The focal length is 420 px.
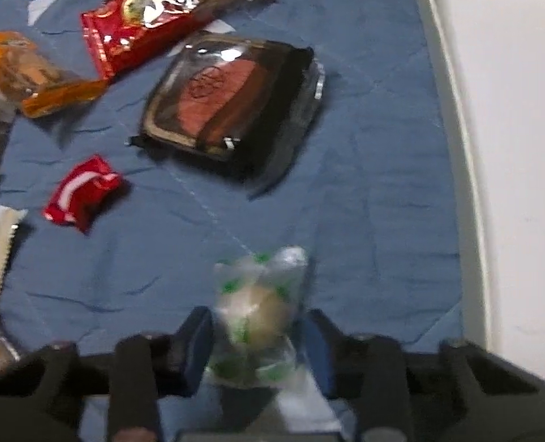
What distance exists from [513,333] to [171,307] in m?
0.146

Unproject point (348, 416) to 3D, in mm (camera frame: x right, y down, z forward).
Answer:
(30, 75, 147)

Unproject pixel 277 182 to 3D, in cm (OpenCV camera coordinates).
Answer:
(0.2, -1.8, 19.4)

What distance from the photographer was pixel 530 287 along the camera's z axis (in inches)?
5.82

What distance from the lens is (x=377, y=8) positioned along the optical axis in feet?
0.718

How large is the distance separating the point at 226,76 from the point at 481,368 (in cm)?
16.4

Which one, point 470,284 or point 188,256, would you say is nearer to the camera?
point 470,284

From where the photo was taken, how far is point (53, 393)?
6.6cm

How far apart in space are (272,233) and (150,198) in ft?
0.218

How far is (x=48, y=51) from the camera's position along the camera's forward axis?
0.857 feet

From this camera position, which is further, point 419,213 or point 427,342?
point 419,213

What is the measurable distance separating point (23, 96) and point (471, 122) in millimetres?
250

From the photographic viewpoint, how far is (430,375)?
0.082 m

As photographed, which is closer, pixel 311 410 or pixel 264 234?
pixel 311 410

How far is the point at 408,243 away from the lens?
16.9 cm

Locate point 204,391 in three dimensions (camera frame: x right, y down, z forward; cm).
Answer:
(-2.8, 7.0, 16.0)

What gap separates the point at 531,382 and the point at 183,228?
6.35 inches

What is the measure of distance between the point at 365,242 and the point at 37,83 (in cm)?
20.4

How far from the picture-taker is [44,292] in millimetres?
192

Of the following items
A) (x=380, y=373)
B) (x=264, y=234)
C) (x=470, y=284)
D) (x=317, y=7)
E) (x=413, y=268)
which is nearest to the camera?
(x=380, y=373)

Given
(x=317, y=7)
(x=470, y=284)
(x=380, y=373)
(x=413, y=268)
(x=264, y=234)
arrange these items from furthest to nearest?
(x=317, y=7) > (x=264, y=234) > (x=413, y=268) > (x=470, y=284) > (x=380, y=373)

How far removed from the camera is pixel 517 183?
16.4cm

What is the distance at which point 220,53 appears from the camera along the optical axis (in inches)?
7.75
